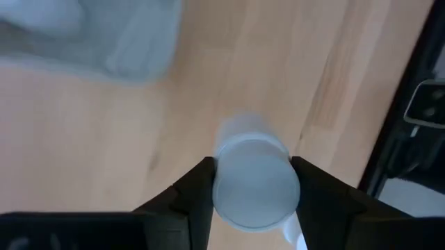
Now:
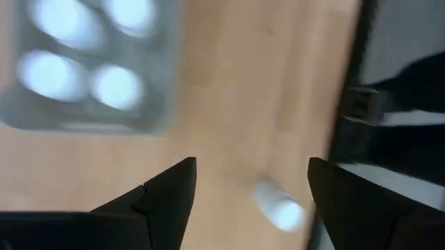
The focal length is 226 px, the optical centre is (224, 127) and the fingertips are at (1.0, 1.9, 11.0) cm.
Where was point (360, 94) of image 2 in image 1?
[431, 89]
